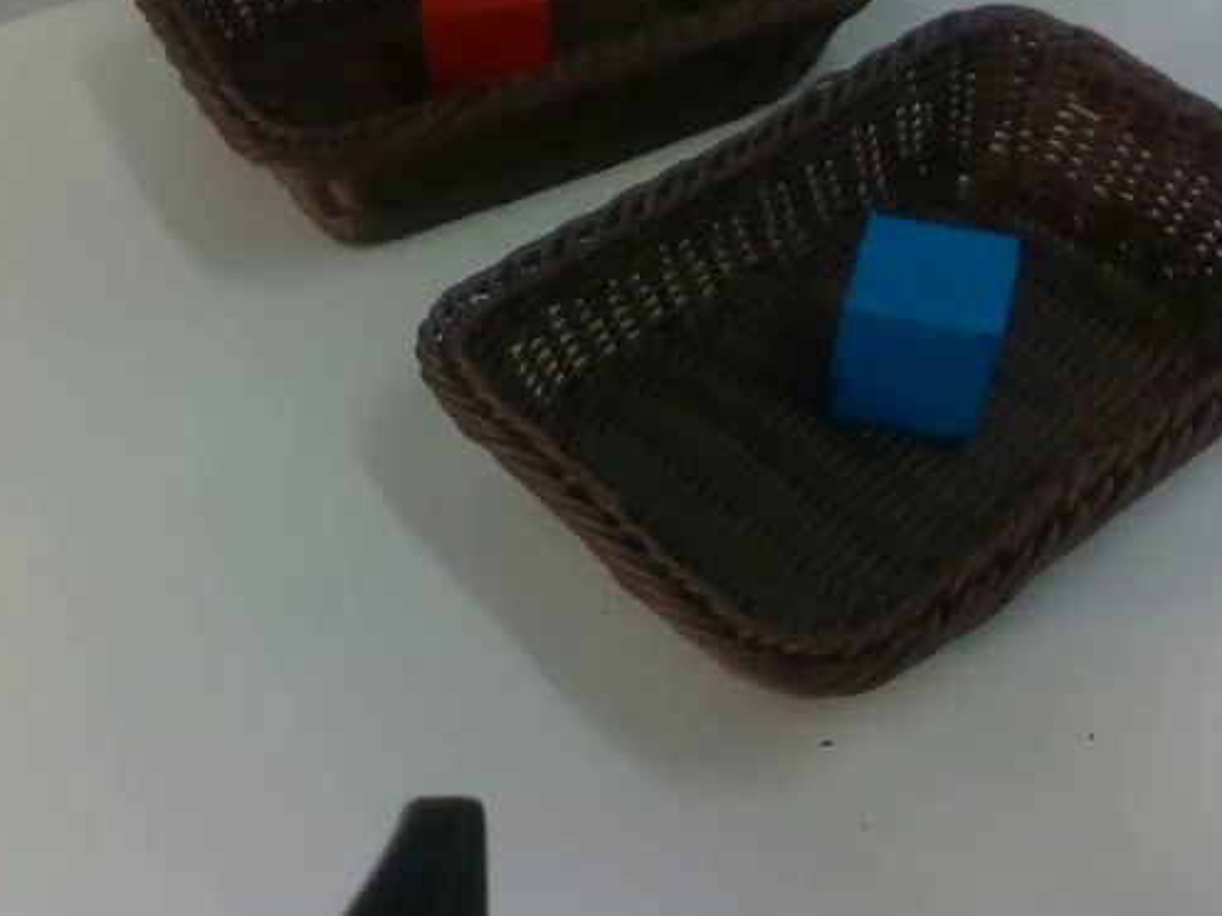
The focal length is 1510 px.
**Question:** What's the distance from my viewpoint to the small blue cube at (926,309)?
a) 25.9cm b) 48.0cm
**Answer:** b

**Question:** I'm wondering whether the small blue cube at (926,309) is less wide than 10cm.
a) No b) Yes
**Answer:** b

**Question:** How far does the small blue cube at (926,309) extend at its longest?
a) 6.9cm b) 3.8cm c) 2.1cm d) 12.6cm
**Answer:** a

